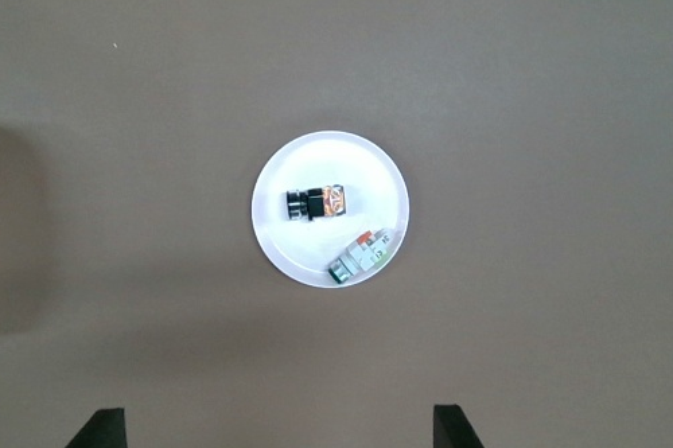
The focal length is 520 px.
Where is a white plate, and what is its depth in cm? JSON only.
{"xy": [300, 248], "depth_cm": 63.0}
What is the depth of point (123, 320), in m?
0.643
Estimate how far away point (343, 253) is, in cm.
61.3
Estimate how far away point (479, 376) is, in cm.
65.0
